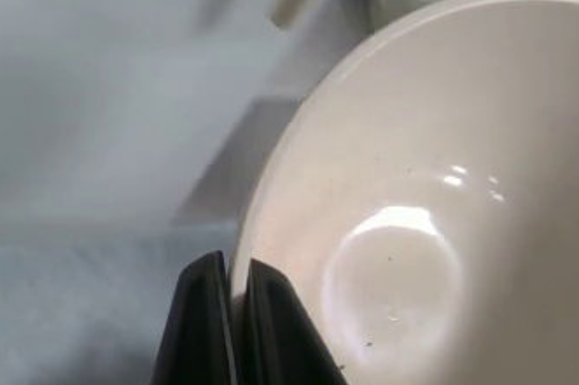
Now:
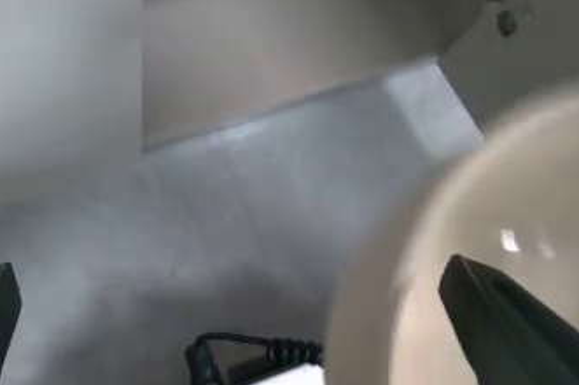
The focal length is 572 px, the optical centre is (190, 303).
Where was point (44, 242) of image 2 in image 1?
[48, 283]
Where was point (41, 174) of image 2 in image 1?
[78, 228]
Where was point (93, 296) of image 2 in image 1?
[83, 343]
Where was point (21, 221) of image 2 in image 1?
[31, 260]
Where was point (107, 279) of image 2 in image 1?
[99, 329]
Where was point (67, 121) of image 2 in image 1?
[126, 194]
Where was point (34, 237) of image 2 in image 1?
[39, 277]
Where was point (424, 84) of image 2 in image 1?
hidden
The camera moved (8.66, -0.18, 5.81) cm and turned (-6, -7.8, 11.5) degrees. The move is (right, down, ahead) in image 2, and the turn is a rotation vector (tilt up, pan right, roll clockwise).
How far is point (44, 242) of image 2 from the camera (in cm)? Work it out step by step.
In image 1: (48, 283)
Lens distortion: small
Without the rotation = (48, 283) rotated by (6, 7.8, -11.5) degrees = (120, 245)
Shift in x = 120 - 44 = 76 px
Pixels from centre = 120 - 190 = -70 px
Depth = (focal length · move right - pixels from centre · move ahead) / shift = (572 · 8.66 - (-70) · 5.81) / 76 = (4953.52 - (-406.7)) / 76 = 5360.22 / 76 = 70.5 cm
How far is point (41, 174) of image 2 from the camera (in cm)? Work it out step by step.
In image 1: (78, 228)
Lens distortion: small
Without the rotation = (78, 228) rotated by (6, 7.8, -11.5) degrees = (137, 185)
Shift in x = 137 - 41 = 96 px
Pixels from centre = 137 - 190 = -53 px
Depth = (focal length · move right - pixels from centre · move ahead) / shift = (572 · 8.66 - (-53) · 5.81) / 96 = (4953.52 - (-307.93)) / 96 = 5261.45 / 96 = 54.8 cm
